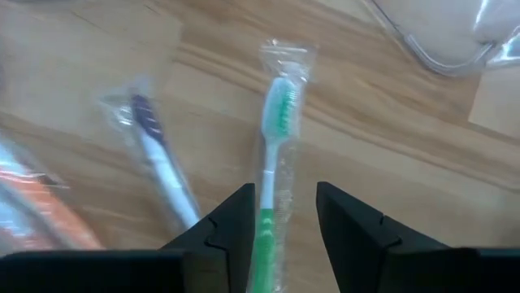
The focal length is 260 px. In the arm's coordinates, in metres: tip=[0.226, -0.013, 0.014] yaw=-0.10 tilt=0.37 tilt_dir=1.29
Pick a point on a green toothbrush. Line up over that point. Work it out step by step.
Green toothbrush: at (272, 176)
Where the gripper would land: (282, 182)
Error right in the picture ≈ -0.005 m
Error up in the picture ≈ 0.003 m
Picture right, in the arm's axes = (cos(yaw), sin(yaw)) = (cos(-0.10), sin(-0.10)) = (0.995, -0.100)
Picture up, in the arm's axes = (-sin(yaw), cos(yaw)) = (0.100, 0.995)
Move = error right × picture right + error up × picture up = -0.005 × (0.995, -0.100) + 0.003 × (0.100, 0.995) = (-0.005, 0.003) m
Goal = tip + move = (0.226, -0.013) + (-0.005, 0.003) = (0.221, -0.010) m
Distance to move = √((-0.005)² + 0.003²) = 0.006 m
Lined up before moving (within 0.02 m)? 0.006 < 0.02, so yes
